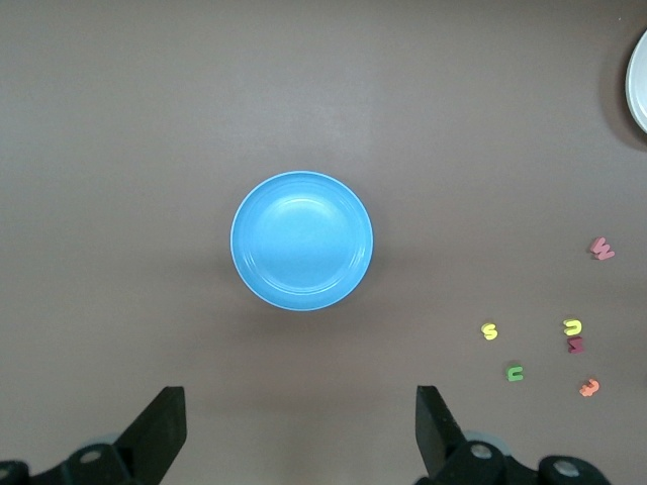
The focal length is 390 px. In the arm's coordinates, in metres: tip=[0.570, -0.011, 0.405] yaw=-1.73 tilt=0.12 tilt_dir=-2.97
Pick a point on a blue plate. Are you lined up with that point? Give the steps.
Blue plate: pixel (301, 240)
Going straight down, the gripper lands at: (308, 234)
Gap right in the picture ≈ -0.011 m
Gap up in the picture ≈ -0.009 m
Picture right, in the arm's axes = (cos(yaw), sin(yaw)) = (cos(-1.73), sin(-1.73)) = (-0.159, -0.987)
Picture up, in the arm's axes = (-sin(yaw), cos(yaw)) = (0.987, -0.159)
Move = gap right × picture right + gap up × picture up = -0.011 × (-0.159, -0.987) + (-0.009) × (0.987, -0.159) = (-0.007, 0.012) m
Goal = tip + move = (0.570, -0.011) + (-0.007, 0.012) = (0.563, 0.001) m
Length of the move = √((-0.007)² + 0.012²) = 0.014 m
Lined up (within 0.02 m)? 0.014 < 0.02, so yes
